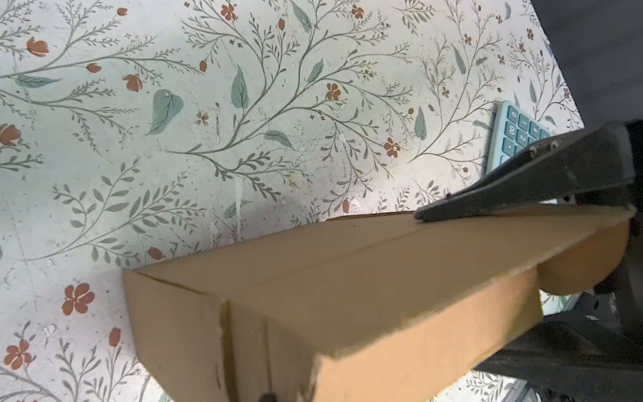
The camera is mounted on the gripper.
What distance separates the spot at column 1, row 105 from the camera? Use a full sentence.
Answer: The spot at column 1, row 105 lies at roughly 210 millimetres from the camera.
From where the camera sits, does the spot at column 69, row 353 lie nearer than the spot at column 330, row 176? True or false?
Answer: true
the spot at column 442, row 218 or the spot at column 336, row 103 nearer to camera
Use a full sentence.
Answer: Out of the spot at column 442, row 218 and the spot at column 336, row 103, closest to the camera is the spot at column 442, row 218.
Camera-to-spot at column 306, row 304 range? Use a full sentence.
Answer: In this image, the depth of the spot at column 306, row 304 is roughly 106 millimetres.
